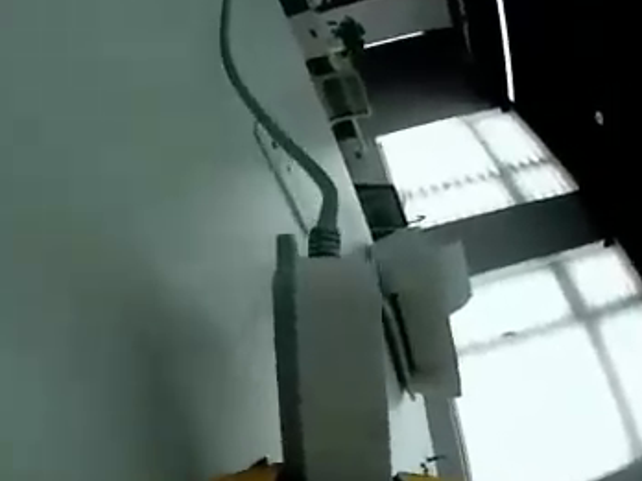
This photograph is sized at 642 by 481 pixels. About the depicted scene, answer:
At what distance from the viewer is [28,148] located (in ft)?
0.278

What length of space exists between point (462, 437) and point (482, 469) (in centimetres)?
26.0

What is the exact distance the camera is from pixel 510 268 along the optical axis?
282.4 centimetres

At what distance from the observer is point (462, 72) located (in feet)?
16.423

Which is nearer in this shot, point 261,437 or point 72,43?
point 72,43

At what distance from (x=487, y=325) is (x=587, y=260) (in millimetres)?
1066

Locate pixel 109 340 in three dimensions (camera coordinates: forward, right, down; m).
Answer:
(0.100, -0.063, 0.028)

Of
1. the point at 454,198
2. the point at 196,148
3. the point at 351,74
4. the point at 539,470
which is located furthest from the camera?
the point at 454,198

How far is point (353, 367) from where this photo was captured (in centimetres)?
10.1

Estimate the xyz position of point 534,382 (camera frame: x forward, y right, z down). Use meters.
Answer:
(2.226, 1.458, 0.929)

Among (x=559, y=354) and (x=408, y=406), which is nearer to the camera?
(x=408, y=406)

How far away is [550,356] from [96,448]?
9.400ft

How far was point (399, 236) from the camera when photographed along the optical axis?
3.094ft

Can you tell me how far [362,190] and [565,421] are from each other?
2.135 meters

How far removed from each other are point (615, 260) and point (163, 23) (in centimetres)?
343.2

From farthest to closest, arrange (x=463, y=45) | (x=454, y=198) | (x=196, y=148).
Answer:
(x=463, y=45) → (x=454, y=198) → (x=196, y=148)

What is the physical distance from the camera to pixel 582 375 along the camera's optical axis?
83.08 inches

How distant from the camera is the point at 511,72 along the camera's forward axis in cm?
367.1

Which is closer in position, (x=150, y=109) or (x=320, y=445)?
(x=320, y=445)

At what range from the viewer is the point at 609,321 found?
2252 mm

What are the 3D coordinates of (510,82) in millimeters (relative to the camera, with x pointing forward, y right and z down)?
(3790, 2104, -1875)

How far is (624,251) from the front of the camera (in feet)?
8.030

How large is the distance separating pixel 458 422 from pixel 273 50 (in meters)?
2.465
